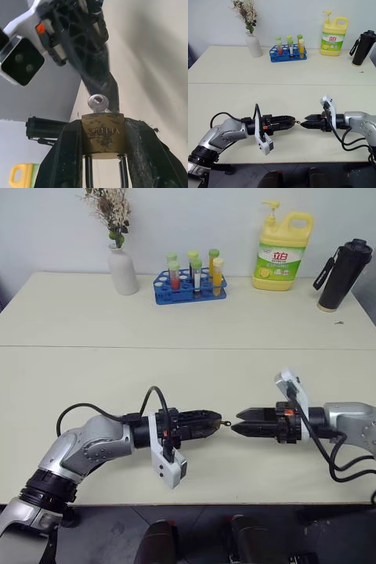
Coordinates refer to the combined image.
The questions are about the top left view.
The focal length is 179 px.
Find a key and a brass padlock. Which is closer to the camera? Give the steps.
Key: pixel (99, 103), depth ≈ 11.1 cm
Brass padlock: pixel (103, 141), depth ≈ 8.7 cm
Comparison: 8.7 < 11.1
Closer: brass padlock
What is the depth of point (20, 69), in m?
0.182
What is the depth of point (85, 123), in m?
0.095
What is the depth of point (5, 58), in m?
0.167
